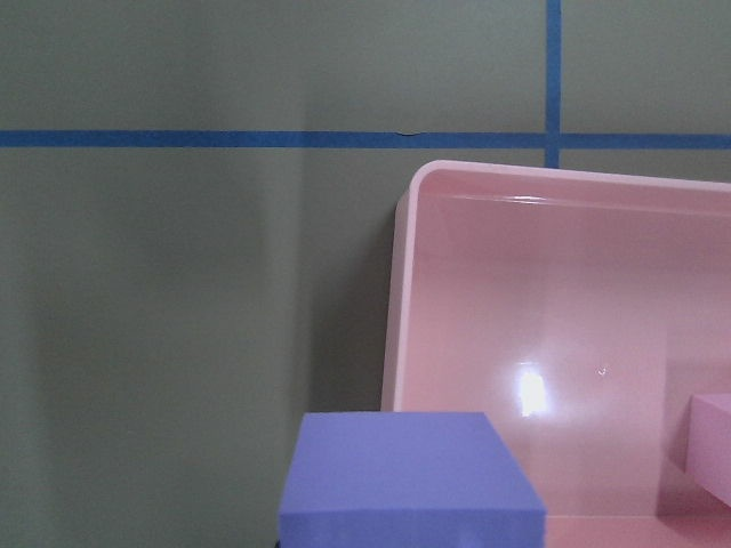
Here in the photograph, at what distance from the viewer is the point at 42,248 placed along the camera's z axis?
13.18 inches

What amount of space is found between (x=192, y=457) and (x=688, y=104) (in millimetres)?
410

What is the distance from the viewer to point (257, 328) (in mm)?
351

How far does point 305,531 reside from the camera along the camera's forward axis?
0.112 metres

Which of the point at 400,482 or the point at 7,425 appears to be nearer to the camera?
the point at 400,482

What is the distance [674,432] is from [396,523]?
347mm

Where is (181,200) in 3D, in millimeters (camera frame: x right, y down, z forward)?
(-117, -48, 338)

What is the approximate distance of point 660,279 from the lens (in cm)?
36.5

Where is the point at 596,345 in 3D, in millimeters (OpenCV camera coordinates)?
(160, 48, 367)

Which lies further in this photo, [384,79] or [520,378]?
[520,378]

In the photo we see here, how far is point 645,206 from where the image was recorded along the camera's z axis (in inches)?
13.89

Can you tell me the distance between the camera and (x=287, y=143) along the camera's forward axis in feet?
1.110

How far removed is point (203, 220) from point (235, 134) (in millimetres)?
59

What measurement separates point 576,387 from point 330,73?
26.9 centimetres

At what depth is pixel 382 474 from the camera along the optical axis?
0.127 m

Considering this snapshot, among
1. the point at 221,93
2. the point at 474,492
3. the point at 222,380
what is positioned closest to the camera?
the point at 474,492

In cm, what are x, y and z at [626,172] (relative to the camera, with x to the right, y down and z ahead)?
(17.6, -7.0, 35.7)

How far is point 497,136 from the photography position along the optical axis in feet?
1.142

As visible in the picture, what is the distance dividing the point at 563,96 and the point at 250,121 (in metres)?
0.204

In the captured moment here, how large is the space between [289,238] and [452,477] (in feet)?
0.797

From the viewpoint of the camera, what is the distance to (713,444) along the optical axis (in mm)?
355

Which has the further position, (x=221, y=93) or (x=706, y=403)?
(x=706, y=403)

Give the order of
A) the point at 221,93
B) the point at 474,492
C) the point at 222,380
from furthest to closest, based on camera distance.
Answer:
1. the point at 222,380
2. the point at 221,93
3. the point at 474,492
